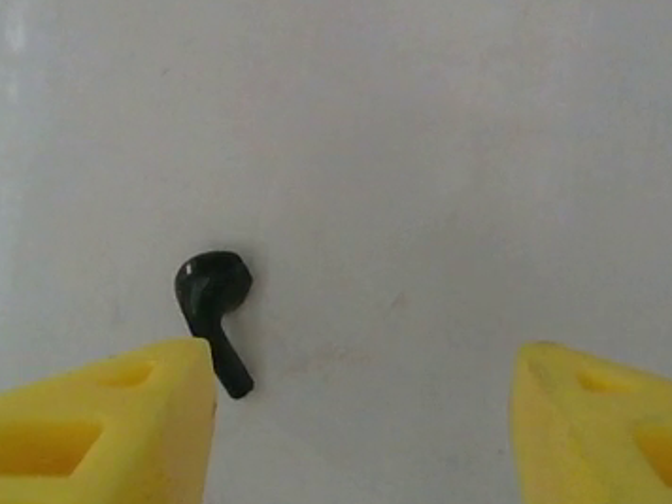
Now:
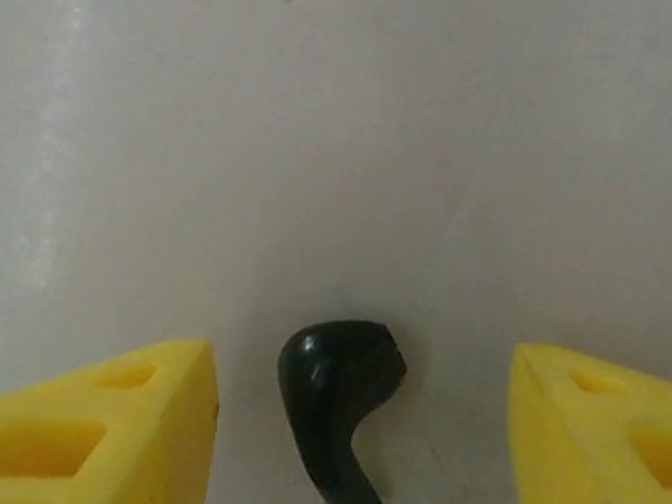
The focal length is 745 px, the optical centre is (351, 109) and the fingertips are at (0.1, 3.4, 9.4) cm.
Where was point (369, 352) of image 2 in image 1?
[226, 270]
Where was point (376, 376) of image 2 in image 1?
[233, 285]
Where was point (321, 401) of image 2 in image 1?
[204, 305]
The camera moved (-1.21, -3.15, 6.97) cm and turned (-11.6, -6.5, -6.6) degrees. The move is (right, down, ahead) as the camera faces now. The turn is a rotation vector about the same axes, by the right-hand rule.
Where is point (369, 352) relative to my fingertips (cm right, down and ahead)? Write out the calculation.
In image 1: (226, 270)
Lens distortion: small
With the camera's turn undone = (226, 270) rotated by (11.6, 6.5, 6.6) degrees = (305, 106)
Parallax in y = 106 - 352 = -246 px
Pixels from centre = 106 - 109 = -3 px
Depth = (focal length * move down - pixels from centre * move ahead) / parallax = (745 * (-3.15) - (-3) * 6.97) / (-246) = (-2346.75 - (-20.91)) / (-246) = -2325.84 / (-246) = 9.5 cm
Right of the camera = (x - centre x) * depth / focal length = (369 - 351) * 9.5 / 745 = 0.2 cm
Down from the camera = (y - centre y) * depth / focal length = (352 - 109) * 9.5 / 745 = 3.1 cm
Offset = (right, down, depth) - fingertips = (0.2, 3.1, 9.5) - (0.1, 3.4, 9.4) = (0.1, -0.3, 0.1) cm
Between the fingers? yes
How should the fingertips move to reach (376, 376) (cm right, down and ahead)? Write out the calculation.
In image 1: (233, 285)
Lens distortion: small
With the camera's turn undone = (233, 285) rotated by (11.6, 6.5, 6.6) degrees = (310, 121)
Parallax in y = 121 - 376 = -255 px
Pixels from centre = 121 - 109 = 12 px
Depth = (focal length * move down - pixels from centre * move ahead) / parallax = (745 * (-3.15) - 12 * 6.97) / (-255) = (-2346.75 - 83.64) / (-255) = -2430.39 / (-255) = 9.5 cm
Right of the camera = (x - centre x) * depth / focal length = (376 - 351) * 9.5 / 745 = 0.3 cm
Down from the camera = (y - centre y) * depth / focal length = (376 - 109) * 9.5 / 745 = 3.4 cm
Offset = (right, down, depth) - fingertips = (0.3, 3.4, 9.5) - (0.1, 3.4, 9.4) = (0.2, 0.0, 0.1) cm
Between the fingers? yes
